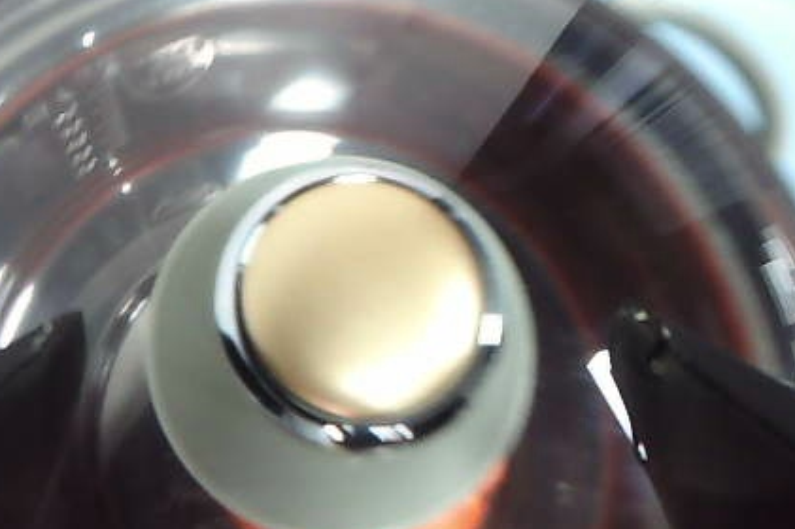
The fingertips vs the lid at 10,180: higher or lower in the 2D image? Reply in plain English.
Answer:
In the 2D image, the fingertips appear lower than the lid at 10,180.
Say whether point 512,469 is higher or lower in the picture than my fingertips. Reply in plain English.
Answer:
In the picture, point 512,469 appears lower than the fingertips.
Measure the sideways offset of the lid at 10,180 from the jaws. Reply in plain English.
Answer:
It's 3.4 in to the left.
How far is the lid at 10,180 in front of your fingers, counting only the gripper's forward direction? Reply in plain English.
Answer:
3.6 in more.
